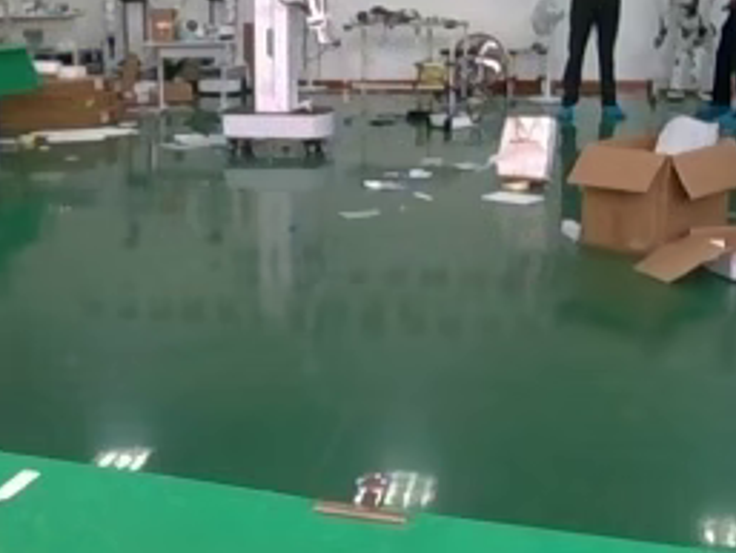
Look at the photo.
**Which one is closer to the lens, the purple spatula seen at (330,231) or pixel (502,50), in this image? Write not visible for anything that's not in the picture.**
not visible

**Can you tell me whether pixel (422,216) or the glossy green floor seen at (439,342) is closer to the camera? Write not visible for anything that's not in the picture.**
The glossy green floor seen at (439,342).

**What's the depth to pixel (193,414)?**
Approximately 2.71 m.

